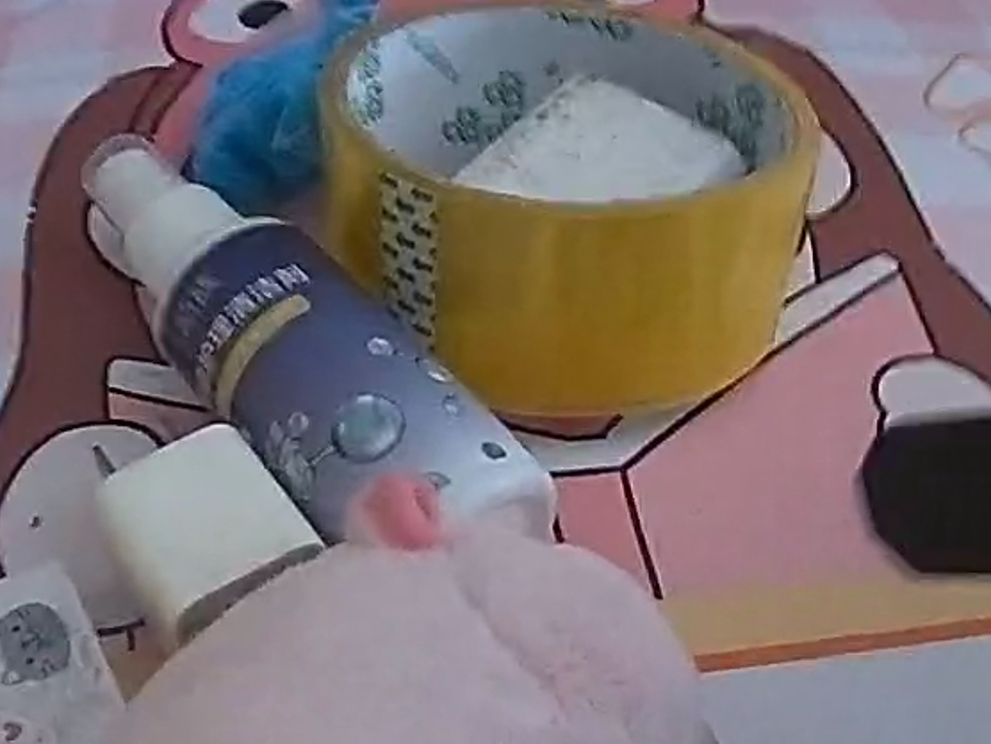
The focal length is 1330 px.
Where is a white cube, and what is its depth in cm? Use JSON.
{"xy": [202, 532], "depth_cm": 19.9}
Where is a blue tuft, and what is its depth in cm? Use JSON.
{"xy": [273, 122], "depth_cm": 26.5}
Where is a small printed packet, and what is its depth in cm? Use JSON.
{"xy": [6, 693], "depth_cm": 19.4}
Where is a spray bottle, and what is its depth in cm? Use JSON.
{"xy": [309, 372], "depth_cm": 21.0}
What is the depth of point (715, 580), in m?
0.222
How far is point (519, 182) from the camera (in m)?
0.235
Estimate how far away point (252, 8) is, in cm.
32.9
